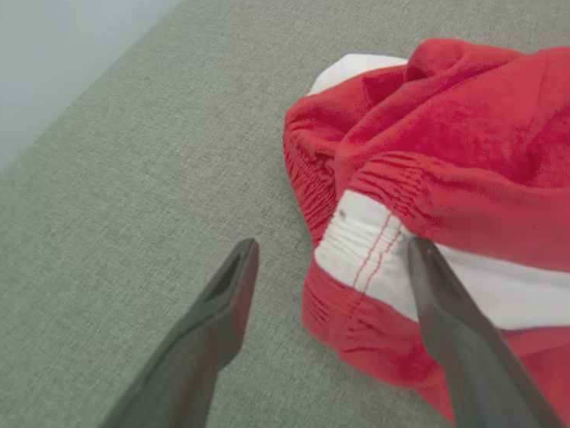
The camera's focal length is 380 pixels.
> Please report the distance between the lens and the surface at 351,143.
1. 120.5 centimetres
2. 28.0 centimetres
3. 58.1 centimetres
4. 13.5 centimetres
4
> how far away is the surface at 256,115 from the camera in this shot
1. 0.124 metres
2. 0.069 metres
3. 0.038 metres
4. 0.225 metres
4
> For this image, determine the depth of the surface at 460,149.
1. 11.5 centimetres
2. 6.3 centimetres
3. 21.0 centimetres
1
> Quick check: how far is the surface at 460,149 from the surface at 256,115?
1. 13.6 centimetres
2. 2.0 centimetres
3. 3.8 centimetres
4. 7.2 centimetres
1
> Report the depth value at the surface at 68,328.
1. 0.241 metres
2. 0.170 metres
2
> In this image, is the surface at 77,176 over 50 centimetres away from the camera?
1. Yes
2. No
2
